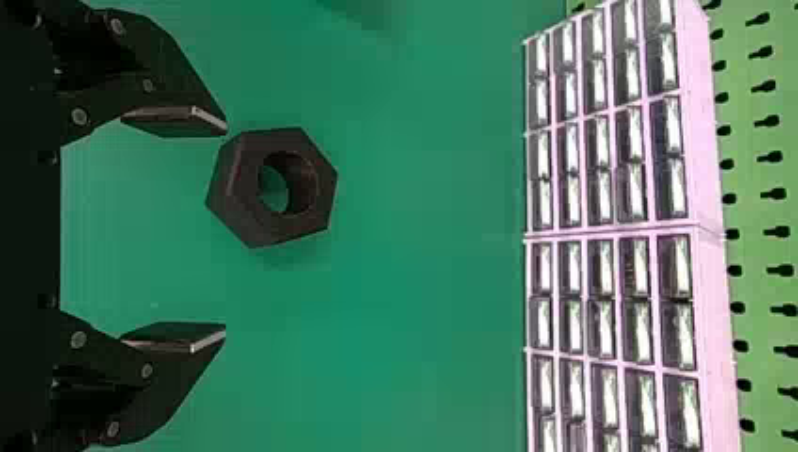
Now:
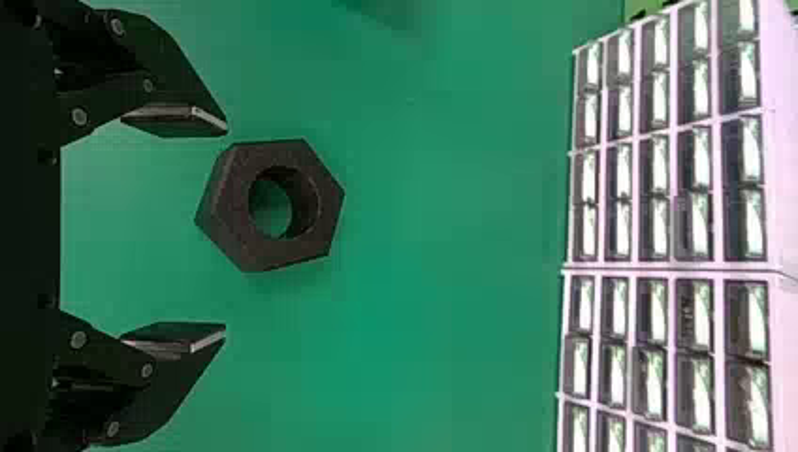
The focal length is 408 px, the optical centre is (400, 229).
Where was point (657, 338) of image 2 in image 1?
[606, 290]
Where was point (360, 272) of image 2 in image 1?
[350, 246]
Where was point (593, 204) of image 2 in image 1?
[548, 179]
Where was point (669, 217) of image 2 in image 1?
[611, 186]
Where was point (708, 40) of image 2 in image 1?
[636, 31]
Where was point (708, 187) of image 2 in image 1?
[641, 158]
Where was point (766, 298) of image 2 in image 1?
[689, 248]
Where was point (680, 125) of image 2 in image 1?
[617, 106]
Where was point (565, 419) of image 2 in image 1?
[533, 369]
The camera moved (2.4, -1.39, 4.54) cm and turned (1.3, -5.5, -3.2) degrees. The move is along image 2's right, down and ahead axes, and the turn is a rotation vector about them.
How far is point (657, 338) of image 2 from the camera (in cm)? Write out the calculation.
In image 1: (606, 290)
Lens distortion: small
With the camera's turn undone = (606, 290) rotated by (-1.3, 5.5, 3.2) degrees = (654, 316)
Disparity in y = 316 − 338 = -22 px
Pixels from centre = 316 − 229 = 87 px
Depth = (focal length × move down − pixels from centre × move ahead) / disparity = (408 × (-1.39) − 87 × 4.54) / (-22) = (-567.12 − 394.98) / (-22) = -962.1 / (-22) = 43.7 cm
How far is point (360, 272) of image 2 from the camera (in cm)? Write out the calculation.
In image 1: (350, 246)
Lens distortion: small
With the camera's turn undone = (350, 246) rotated by (-1.3, 5.5, 3.2) degrees = (388, 253)
Disparity in x = 388 − 360 = 28 px
Pixels from centre = 388 − 400 = -12 px
Depth = (focal length × move right − pixels from centre × move ahead) / disparity = (408 × 2.4 − (-12) × 4.54) / 28 = (979.2 − (-54.48)) / 28 = 1033.68 / 28 = 36.9 cm
